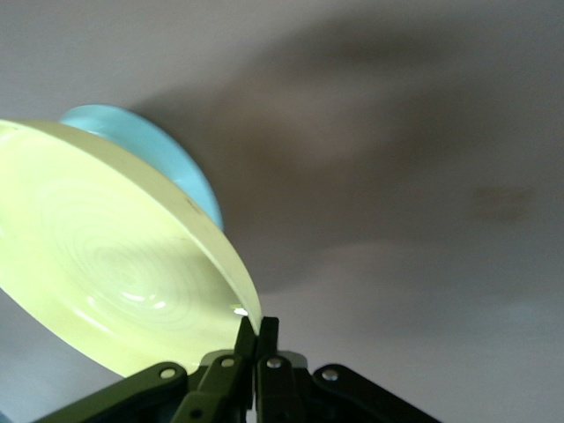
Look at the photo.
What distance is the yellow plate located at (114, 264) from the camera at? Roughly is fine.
7in
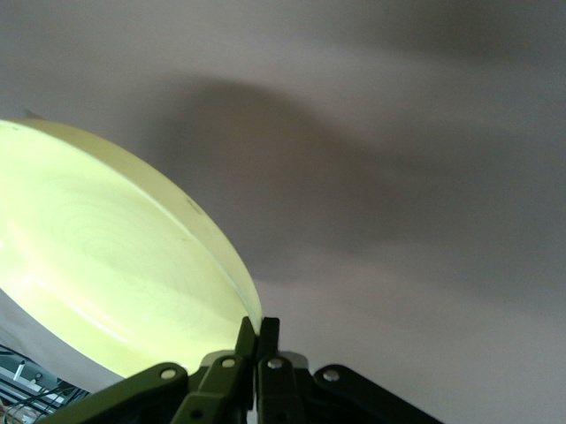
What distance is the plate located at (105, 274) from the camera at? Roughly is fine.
8in
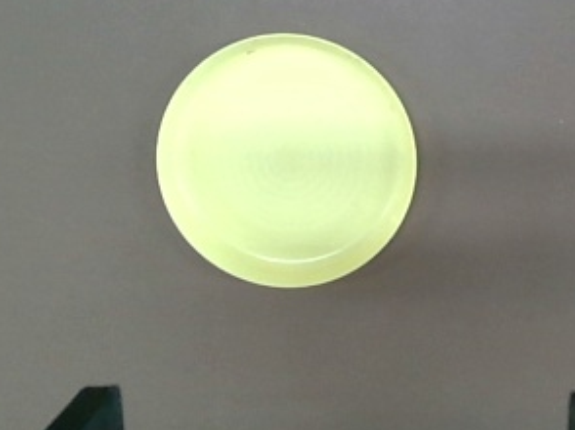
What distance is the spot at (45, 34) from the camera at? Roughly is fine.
22in
